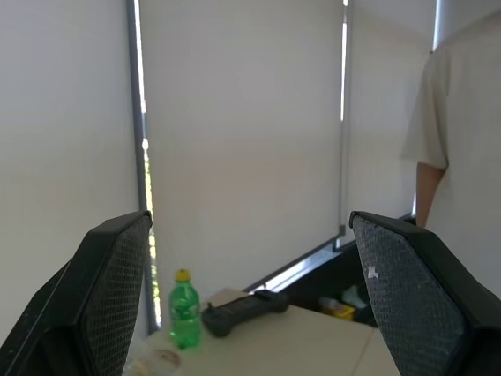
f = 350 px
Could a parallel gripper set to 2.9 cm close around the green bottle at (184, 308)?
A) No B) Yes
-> A)
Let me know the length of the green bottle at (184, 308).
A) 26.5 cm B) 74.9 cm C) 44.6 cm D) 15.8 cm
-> D)
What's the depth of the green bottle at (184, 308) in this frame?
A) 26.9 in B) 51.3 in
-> A)
